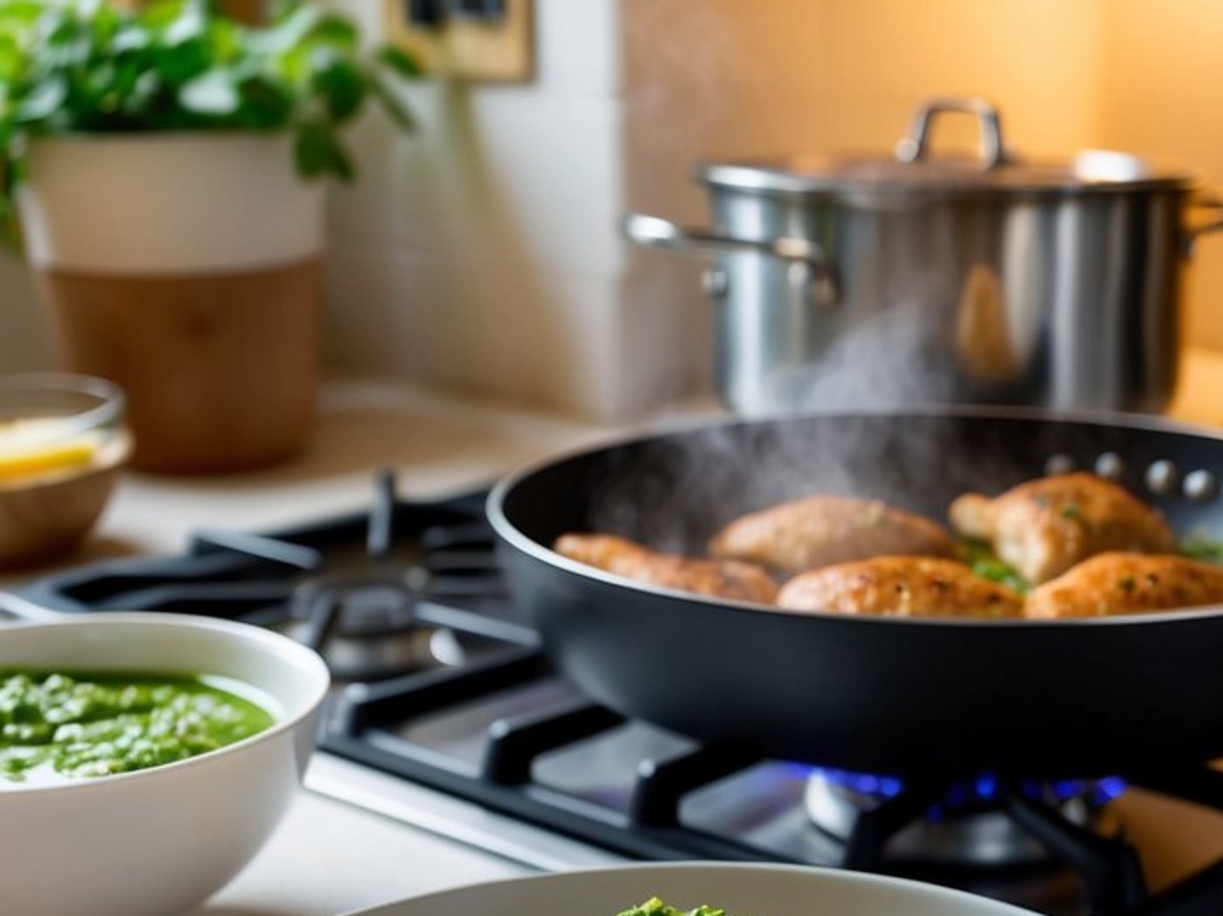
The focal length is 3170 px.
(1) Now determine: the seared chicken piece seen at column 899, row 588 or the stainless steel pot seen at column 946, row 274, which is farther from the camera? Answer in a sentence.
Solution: Of the seared chicken piece seen at column 899, row 588 and the stainless steel pot seen at column 946, row 274, the more distant from the viewpoint is the stainless steel pot.
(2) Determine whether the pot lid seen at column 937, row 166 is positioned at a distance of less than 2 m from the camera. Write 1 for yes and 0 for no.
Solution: 1
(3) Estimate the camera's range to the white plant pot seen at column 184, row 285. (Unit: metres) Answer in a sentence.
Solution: The white plant pot seen at column 184, row 285 appears at a camera distance of 1.45 m.
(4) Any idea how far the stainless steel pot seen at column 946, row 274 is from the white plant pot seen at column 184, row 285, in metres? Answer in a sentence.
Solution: The segment joining the stainless steel pot seen at column 946, row 274 and the white plant pot seen at column 184, row 285 has a length of 0.36 m.
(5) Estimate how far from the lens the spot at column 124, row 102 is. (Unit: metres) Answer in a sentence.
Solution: The spot at column 124, row 102 lies at roughly 1.43 m from the camera.
